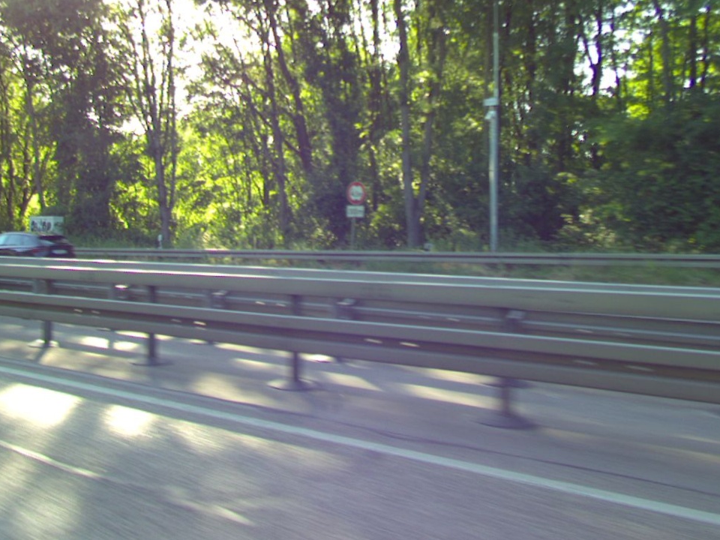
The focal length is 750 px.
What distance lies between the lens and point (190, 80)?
38.4 m

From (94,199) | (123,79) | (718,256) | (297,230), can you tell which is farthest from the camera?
(123,79)

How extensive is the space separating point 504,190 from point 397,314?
20305 millimetres

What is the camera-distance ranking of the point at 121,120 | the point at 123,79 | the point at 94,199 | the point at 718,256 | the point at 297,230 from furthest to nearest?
1. the point at 121,120
2. the point at 123,79
3. the point at 94,199
4. the point at 297,230
5. the point at 718,256

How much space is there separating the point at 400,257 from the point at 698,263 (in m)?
11.3

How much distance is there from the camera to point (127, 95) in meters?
41.1

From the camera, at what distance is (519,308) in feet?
19.2

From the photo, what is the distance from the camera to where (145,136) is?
42.0 m

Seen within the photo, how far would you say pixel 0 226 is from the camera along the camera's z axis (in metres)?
53.3

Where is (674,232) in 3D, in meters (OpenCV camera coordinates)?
(8.45, -1.08, 22.18)

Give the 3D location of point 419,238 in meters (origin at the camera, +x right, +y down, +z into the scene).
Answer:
(2.12, -1.15, 28.52)

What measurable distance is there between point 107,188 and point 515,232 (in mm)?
23143

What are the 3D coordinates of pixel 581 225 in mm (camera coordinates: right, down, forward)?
(7801, -1618, 28534)

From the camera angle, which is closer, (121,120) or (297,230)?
(297,230)

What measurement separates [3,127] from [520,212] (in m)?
31.3

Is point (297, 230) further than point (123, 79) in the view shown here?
No

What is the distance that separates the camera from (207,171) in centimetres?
4718

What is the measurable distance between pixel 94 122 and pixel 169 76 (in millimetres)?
5090

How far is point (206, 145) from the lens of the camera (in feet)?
134

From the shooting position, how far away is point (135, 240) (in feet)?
119

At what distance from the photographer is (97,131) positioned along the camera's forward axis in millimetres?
38515

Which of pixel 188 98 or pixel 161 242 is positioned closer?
pixel 161 242

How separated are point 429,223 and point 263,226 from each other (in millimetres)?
9402
